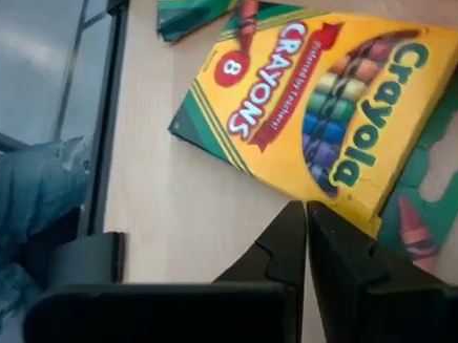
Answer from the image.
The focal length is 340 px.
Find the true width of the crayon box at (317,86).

about 2.7 inches

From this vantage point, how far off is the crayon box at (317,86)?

about 4.6 inches

